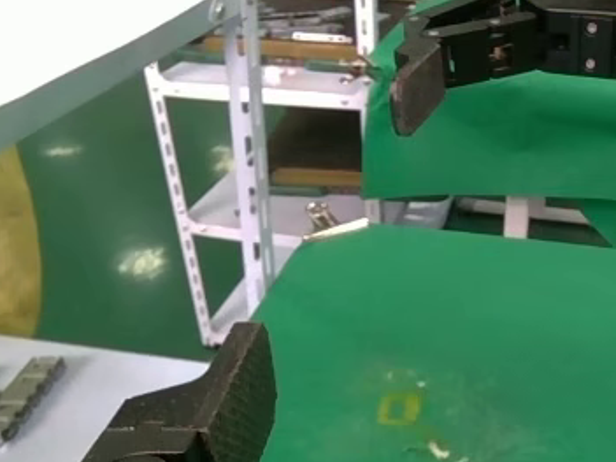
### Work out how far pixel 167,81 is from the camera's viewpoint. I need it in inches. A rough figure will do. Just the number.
60

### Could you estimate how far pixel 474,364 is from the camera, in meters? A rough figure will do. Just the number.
0.63

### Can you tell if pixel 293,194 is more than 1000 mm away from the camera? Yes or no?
Yes

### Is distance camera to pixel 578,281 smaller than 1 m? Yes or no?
Yes

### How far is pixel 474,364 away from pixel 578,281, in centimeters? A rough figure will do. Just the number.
18

